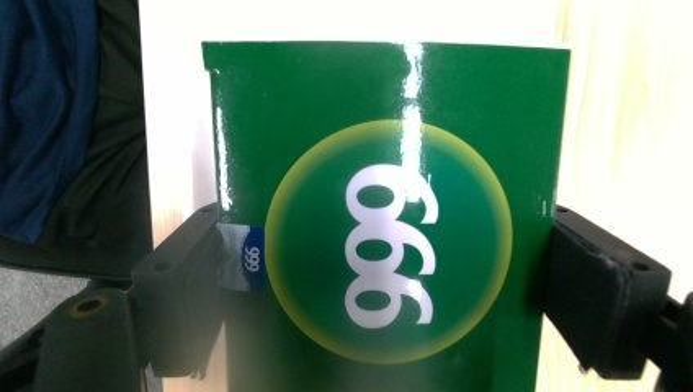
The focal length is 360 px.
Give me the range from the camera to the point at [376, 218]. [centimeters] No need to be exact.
8 cm
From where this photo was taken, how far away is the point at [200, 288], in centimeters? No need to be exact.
7 cm
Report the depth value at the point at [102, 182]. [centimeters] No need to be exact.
36 cm
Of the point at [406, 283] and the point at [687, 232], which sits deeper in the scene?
The point at [687, 232]
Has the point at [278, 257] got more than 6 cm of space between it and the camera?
Yes
